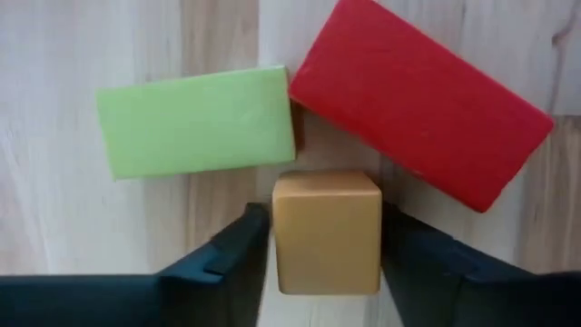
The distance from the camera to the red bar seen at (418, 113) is 71 millimeters.
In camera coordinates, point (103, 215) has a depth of 111 millimeters.
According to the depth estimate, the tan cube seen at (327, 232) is 82 millimeters from the camera.
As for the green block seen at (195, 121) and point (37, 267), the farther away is point (37, 267).
